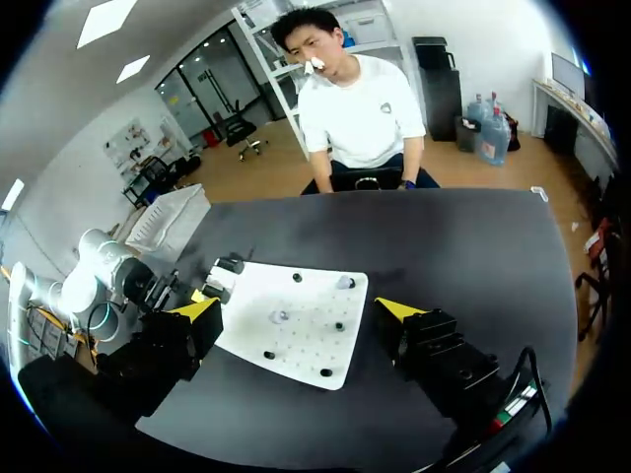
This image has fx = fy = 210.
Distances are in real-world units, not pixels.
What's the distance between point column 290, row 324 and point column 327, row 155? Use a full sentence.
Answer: The distance from point column 290, row 324 to point column 327, row 155 is 80 centimeters.
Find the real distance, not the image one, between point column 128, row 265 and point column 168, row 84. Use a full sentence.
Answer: Measured in 3D, the distance from point column 128, row 265 to point column 168, row 84 is 480 centimeters.
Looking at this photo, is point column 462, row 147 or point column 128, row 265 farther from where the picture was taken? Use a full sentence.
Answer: Of point column 462, row 147 and point column 128, row 265, the more remote from the camera is point column 462, row 147.
